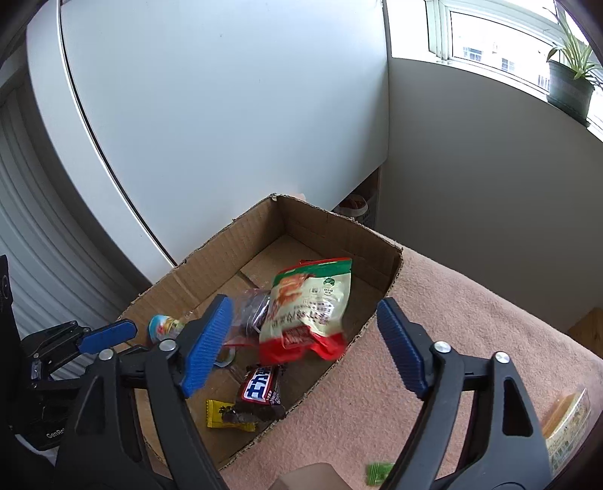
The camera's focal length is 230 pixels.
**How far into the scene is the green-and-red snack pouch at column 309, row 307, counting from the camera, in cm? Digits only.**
15.6

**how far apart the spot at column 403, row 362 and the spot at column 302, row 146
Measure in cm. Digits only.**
35.1

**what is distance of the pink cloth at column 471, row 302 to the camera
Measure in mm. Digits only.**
191

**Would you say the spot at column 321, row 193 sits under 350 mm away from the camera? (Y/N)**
N.

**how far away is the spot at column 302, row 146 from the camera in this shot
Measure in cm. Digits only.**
36.2

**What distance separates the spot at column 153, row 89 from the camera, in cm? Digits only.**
15.8

